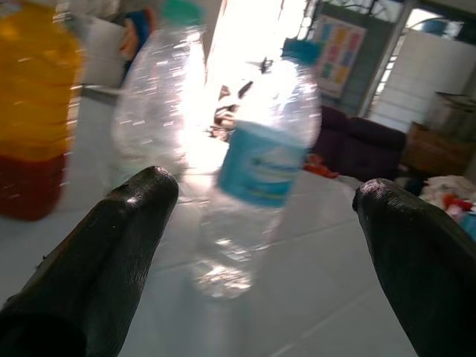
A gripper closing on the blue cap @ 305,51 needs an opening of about 13 millimeters.
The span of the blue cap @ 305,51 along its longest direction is 26 millimeters.
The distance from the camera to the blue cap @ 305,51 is 206 millimeters.
